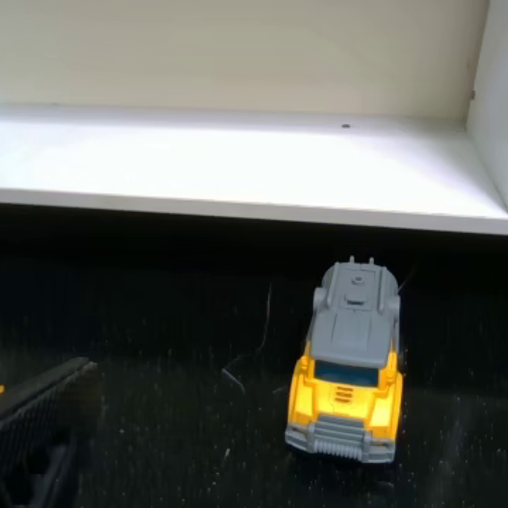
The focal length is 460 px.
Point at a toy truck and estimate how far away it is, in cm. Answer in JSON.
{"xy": [347, 376], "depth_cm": 22.5}
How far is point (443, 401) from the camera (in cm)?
27.7
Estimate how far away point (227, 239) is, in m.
0.432
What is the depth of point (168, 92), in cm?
47.0
